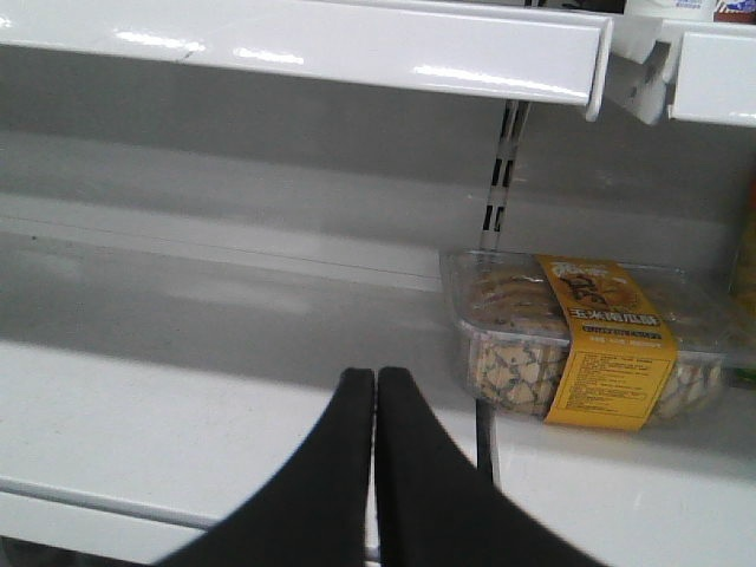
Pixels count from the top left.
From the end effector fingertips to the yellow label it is thirty-three centimetres.
